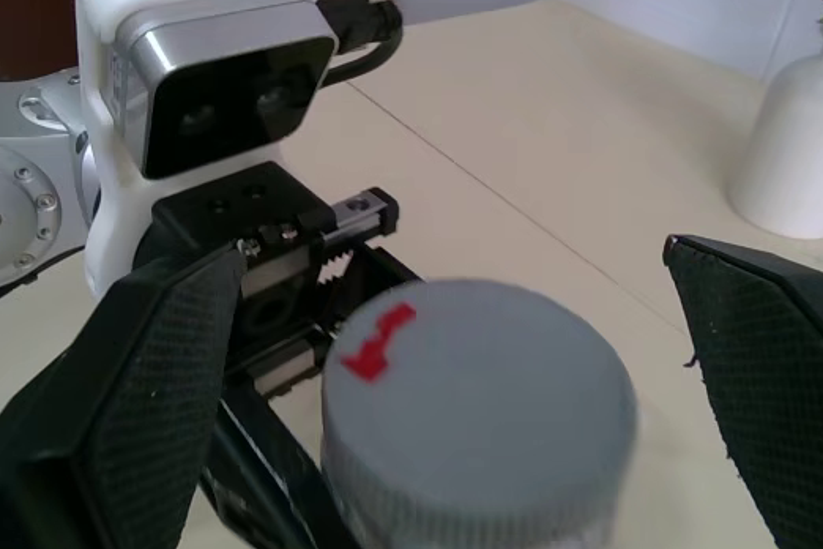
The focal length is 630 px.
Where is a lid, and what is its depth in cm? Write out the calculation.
Location: (480, 403)
Edges: (323, 416), (636, 416)
Size in the image = 636 - 323 = 313 px
Actual size ≈ 4.6 cm
Depth = focal length · actual size / size in the image = 630 · 4.6 / 313 = 9.3 cm
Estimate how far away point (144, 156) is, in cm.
13.4
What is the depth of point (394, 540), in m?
0.09
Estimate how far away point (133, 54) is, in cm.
11.5
